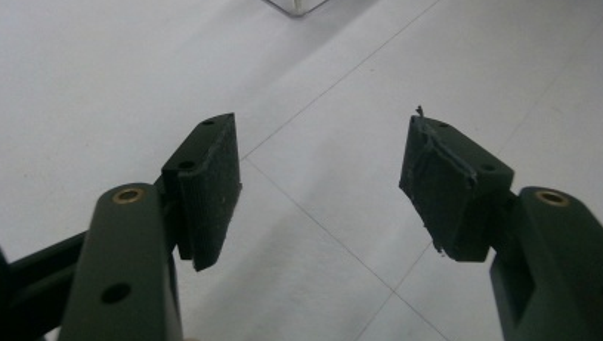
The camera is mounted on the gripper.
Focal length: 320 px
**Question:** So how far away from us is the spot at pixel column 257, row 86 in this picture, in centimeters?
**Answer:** Around 18.7 cm

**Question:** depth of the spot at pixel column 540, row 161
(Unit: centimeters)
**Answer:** Around 16.5 cm

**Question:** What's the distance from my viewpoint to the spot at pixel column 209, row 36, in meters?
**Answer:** Around 0.207 m

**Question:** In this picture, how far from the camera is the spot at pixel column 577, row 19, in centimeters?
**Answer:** Around 22.1 cm

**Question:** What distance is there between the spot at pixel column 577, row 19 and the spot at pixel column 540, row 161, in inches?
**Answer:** Around 5.2 in

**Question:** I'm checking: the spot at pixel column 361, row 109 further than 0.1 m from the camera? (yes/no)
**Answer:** Yes

